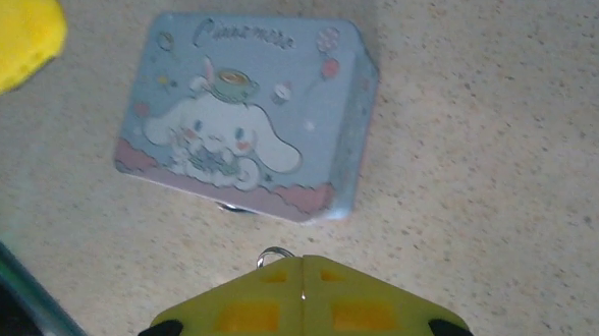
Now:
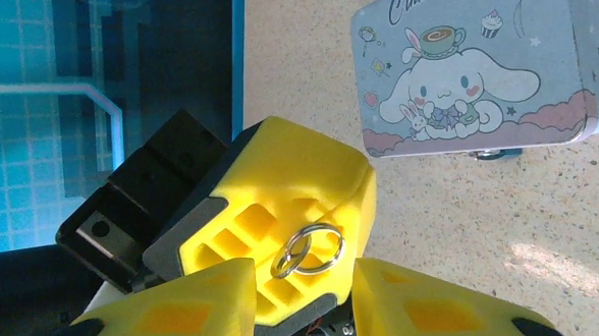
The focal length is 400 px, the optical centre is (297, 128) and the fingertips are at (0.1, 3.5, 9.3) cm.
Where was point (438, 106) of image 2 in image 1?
[206, 146]
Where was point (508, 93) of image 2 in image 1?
[272, 161]
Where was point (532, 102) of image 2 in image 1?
[287, 177]
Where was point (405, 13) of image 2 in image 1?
[211, 42]
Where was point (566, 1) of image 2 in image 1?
[344, 103]
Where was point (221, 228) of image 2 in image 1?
out of view
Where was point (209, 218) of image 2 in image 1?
out of view
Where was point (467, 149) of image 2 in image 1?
[216, 198]
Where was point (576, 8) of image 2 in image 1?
[347, 112]
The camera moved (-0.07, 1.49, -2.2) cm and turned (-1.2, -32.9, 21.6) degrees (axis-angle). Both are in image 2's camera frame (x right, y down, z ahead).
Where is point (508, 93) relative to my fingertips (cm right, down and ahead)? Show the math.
Match in image 1: (272, 161)
Lens distortion: small, but the shift is too small to rely on once the turn is undone
Depth ≈ 23.9 cm
Right of the camera = (x - centre x) × depth / focal length = (508 - 297) × 23.9 / 400 = 12.6 cm
Down from the camera = (y - centre y) × depth / focal length = (93 - 128) × 23.9 / 400 = -2.1 cm
From the fingertips = (right, down, depth) - fingertips = (12.6, -2.1, 23.9) - (0.1, 3.5, 9.3) = (12.5, -5.6, 14.6) cm
Would the fingertips close on that exact spot? no
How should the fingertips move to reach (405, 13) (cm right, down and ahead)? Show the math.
Match in image 1: (211, 42)
Lens distortion: small
Without the rotation = (211, 42) rotated by (1.2, 32.9, -21.6) degrees = (414, 25)
Parallax in y = 25 - 13 = 12 px
Pixels from centre = 25 - 128 = -103 px
Depth = (focal length × move down - pixels from centre × move ahead) / parallax = (400 × 1.49 - (-103) × (-2.2)) / 12 = (596 - 226.6) / 12 = 369.4 / 12 = 30.8 cm
Right of the camera = (x - centre x) × depth / focal length = (405 - 297) × 30.8 / 400 = 8.3 cm
Down from the camera = (y - centre y) × depth / focal length = (13 - 128) × 30.8 / 400 = -8.9 cm
From the fingertips = (right, down, depth) - fingertips = (8.3, -8.9, 30.8) - (0.1, 3.5, 9.3) = (8.2, -12.4, 21.5) cm
Would the fingertips close on that exact spot? no
